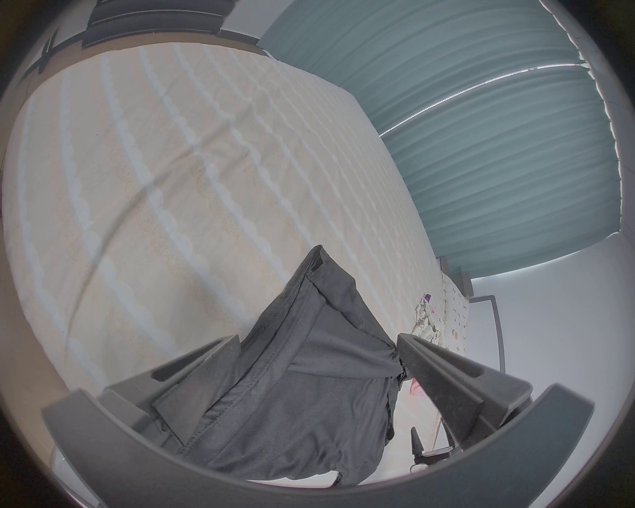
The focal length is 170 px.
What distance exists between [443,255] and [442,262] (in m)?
0.083

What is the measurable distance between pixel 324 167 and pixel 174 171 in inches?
11.73

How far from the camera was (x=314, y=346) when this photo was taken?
22.7 cm

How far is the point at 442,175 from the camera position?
1146 mm

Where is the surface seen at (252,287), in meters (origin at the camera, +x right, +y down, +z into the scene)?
(-0.076, 0.040, 0.194)

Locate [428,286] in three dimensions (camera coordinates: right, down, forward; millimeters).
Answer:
(589, 175, 806)

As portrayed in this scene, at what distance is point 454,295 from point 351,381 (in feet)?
4.406

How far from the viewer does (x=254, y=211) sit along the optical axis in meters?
0.218

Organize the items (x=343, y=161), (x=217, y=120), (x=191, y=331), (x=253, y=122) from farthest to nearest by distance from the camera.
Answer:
(x=343, y=161) → (x=253, y=122) → (x=217, y=120) → (x=191, y=331)

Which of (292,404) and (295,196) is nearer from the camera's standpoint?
(292,404)

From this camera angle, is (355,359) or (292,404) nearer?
(292,404)

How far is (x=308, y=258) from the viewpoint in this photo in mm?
260

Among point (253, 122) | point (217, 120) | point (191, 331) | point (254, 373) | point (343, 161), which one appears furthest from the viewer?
point (343, 161)

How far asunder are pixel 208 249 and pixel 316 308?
0.162m

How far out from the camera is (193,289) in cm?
14.7

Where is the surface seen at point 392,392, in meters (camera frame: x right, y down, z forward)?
(0.199, 0.367, 0.354)

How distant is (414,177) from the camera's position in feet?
4.199

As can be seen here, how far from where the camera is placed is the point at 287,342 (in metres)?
0.198

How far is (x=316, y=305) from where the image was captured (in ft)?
0.803

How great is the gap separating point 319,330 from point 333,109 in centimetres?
71.5

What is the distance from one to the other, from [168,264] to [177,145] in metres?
0.148

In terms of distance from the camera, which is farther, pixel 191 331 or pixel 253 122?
pixel 253 122

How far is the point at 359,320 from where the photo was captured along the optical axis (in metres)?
0.312
